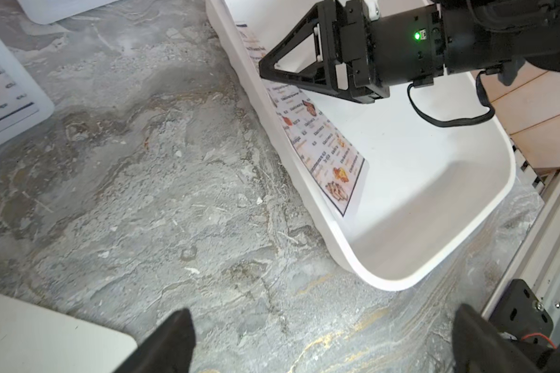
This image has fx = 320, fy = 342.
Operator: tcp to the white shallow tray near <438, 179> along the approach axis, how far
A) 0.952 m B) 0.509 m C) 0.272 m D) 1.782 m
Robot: C
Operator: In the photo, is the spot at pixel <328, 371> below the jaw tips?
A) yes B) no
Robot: A
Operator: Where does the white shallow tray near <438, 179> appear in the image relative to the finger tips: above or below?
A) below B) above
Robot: B
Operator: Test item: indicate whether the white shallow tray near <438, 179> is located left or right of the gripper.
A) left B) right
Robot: B
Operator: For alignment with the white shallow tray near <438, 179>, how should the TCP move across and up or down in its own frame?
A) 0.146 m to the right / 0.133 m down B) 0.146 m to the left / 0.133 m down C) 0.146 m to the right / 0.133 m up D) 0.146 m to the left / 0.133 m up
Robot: A
